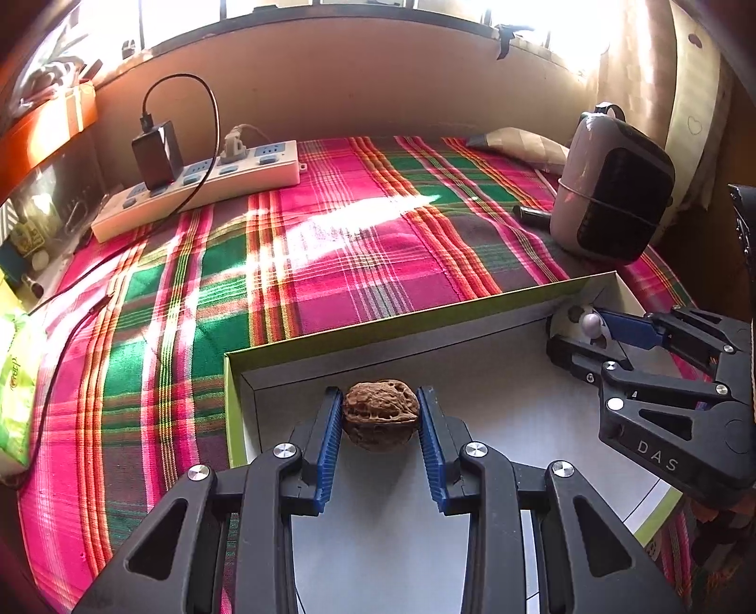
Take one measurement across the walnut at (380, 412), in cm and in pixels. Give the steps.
Physical size ≈ 2.8 cm
Opposite edges: (380, 380), (380, 451)
Size in pixels = 451 - 380 = 71 px
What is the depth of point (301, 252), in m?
0.19
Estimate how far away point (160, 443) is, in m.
0.11
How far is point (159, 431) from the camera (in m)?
0.11
